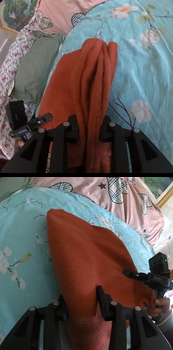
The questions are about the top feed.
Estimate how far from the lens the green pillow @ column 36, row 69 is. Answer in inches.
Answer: 20.2 in.
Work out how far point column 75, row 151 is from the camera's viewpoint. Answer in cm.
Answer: 6.5 cm.
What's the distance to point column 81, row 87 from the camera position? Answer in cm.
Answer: 9.7 cm.
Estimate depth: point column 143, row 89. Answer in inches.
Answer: 3.8 in.
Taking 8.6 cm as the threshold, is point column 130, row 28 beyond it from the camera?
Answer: Yes.
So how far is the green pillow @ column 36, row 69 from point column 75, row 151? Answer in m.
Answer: 0.602 m.
